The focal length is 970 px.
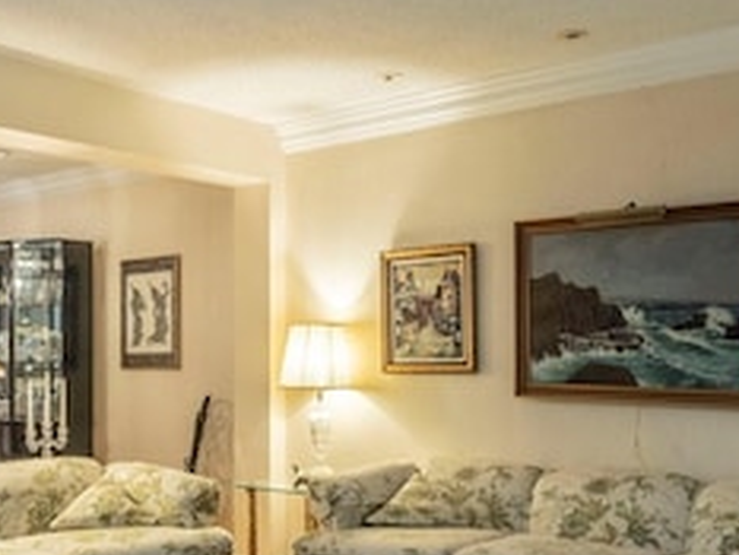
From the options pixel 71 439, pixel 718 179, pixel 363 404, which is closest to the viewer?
pixel 718 179

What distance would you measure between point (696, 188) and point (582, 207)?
1.80ft

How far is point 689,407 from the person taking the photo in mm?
4305

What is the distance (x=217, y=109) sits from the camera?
5360 millimetres

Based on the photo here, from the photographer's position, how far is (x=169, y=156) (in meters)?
5.10

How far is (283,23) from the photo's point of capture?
13.2 ft

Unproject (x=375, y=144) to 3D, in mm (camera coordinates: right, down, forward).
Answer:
(32, -717, 5438)

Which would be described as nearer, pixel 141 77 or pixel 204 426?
pixel 141 77

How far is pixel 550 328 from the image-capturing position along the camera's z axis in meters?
4.70

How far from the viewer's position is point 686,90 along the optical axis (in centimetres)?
441

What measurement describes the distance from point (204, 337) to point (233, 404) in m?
0.55

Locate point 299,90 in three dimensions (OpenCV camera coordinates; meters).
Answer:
(-0.36, -0.93, 5.01)

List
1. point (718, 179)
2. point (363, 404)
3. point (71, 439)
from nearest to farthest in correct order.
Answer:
1. point (718, 179)
2. point (363, 404)
3. point (71, 439)

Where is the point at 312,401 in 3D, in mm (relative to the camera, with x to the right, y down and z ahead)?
(-337, 737, 5630)

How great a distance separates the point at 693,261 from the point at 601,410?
2.71 ft

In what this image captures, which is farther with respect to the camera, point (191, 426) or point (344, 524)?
point (191, 426)

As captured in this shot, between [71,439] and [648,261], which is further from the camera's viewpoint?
[71,439]

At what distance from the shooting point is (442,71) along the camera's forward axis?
15.5 feet

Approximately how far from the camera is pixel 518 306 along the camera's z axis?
15.8ft

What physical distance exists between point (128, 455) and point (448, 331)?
2.87 metres

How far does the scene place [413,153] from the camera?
17.4ft

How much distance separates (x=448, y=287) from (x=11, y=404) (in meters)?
3.65

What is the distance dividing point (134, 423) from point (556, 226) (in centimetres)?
349
